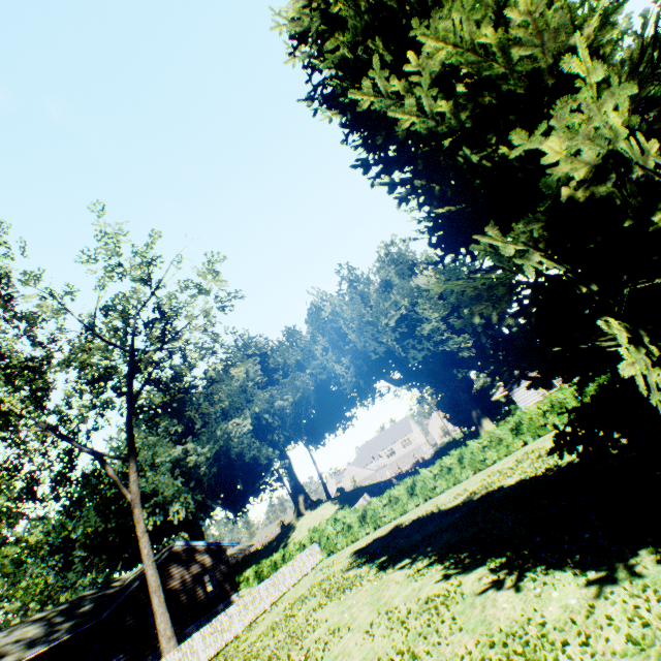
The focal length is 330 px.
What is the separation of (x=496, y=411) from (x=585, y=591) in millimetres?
52712

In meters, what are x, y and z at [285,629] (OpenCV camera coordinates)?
(-1.84, 12.24, 13.53)

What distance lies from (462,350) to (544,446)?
1381cm

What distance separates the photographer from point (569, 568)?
625cm

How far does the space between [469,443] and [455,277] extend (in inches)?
655

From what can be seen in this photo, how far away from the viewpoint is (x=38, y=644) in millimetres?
18016

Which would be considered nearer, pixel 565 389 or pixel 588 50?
pixel 588 50

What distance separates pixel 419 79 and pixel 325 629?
1644 cm

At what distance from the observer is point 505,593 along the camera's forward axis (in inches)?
264

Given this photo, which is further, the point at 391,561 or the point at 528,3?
the point at 391,561

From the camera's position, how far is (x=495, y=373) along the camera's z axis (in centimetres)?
874

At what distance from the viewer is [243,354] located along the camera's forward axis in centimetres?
5631

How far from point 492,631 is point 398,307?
25.6 m

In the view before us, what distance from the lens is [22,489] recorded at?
17.5 meters

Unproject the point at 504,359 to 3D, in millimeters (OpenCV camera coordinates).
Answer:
(4554, 770, 8648)

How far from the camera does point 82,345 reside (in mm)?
17547

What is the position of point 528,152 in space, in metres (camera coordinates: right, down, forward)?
(4.22, -3.80, 7.05)

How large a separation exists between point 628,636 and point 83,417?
90.2 ft

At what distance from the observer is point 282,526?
229ft

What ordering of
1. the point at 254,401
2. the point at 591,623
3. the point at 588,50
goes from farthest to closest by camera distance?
the point at 254,401, the point at 588,50, the point at 591,623

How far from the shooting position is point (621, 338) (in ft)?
15.7

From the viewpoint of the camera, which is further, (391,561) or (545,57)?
(391,561)

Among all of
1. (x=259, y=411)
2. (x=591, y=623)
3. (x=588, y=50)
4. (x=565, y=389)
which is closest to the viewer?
(x=591, y=623)
